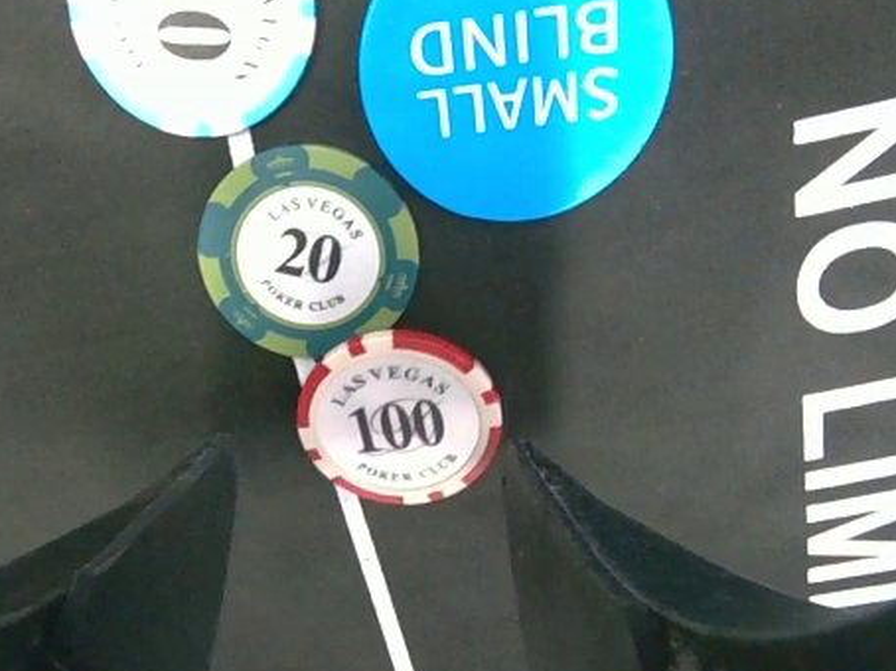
The horizontal offset in the image from the tool tip to the blue button is 1.0 inches right.
The forward offset of the blue button from the gripper's fingertips along the tool axis is 1.3 inches.
